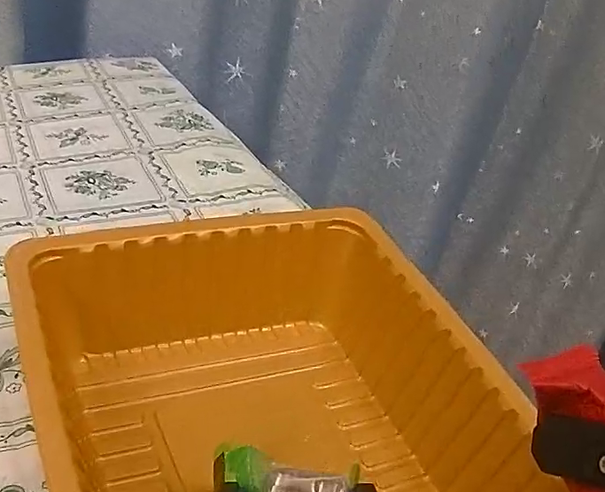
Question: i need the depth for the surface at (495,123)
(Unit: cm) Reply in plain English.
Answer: The surface at (495,123) has a depth from the camera of 102.5 centimeters.

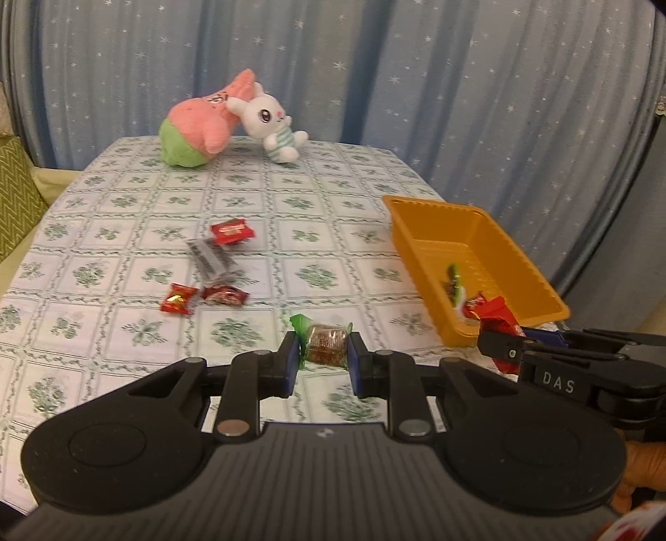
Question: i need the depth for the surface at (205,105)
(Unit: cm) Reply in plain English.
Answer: The surface at (205,105) has a depth from the camera of 52.5 centimeters.

